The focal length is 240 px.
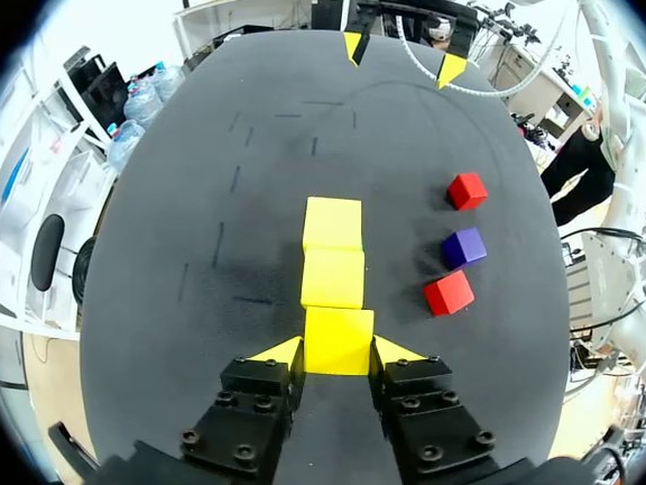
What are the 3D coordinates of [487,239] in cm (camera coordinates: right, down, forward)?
(18.7, -0.5, 22.3)

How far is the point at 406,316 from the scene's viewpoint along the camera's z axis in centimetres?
19.5

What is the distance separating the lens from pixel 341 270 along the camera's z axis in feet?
0.37

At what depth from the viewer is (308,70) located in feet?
1.09

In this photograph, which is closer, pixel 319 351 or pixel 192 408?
pixel 319 351

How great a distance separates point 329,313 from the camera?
103 millimetres

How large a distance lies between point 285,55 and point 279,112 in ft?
0.69

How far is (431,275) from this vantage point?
209mm

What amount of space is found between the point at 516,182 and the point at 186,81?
24.62 inches

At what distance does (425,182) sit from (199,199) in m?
0.26

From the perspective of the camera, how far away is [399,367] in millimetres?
76

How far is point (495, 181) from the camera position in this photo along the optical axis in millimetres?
255

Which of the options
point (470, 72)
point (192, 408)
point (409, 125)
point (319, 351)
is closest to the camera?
point (319, 351)

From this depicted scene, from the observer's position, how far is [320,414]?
0.16 m

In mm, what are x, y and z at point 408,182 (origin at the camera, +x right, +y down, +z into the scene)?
(95, -68, 246)

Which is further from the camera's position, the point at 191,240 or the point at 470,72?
the point at 470,72

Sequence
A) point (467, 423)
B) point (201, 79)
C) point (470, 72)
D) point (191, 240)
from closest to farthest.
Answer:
point (467, 423)
point (191, 240)
point (201, 79)
point (470, 72)

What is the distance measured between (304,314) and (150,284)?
16.8cm

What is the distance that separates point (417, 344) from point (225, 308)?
0.576 feet

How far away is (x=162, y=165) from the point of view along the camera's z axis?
0.838 ft

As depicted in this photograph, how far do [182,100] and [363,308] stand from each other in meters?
0.44

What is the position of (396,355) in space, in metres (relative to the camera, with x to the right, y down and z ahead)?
(0.029, 0.045, 0.084)

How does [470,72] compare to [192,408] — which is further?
[470,72]
